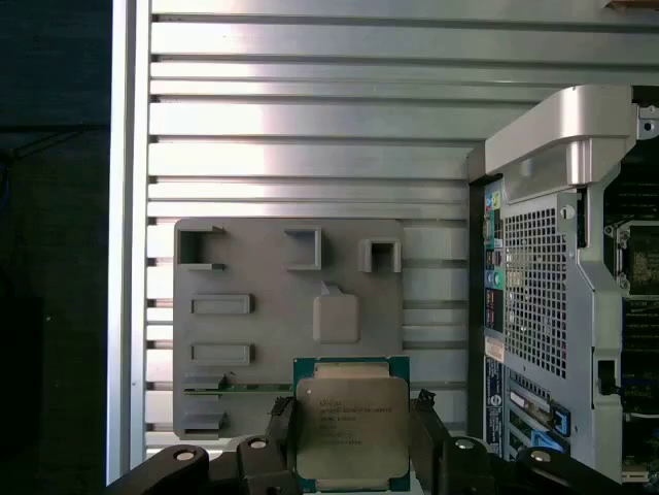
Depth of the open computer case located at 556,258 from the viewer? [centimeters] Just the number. 26.7
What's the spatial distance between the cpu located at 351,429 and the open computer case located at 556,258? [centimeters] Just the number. 19.4
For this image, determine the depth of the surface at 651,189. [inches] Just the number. 15.1
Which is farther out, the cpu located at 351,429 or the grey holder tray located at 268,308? grey holder tray
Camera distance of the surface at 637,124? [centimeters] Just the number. 23.4
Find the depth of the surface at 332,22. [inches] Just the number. 15.7
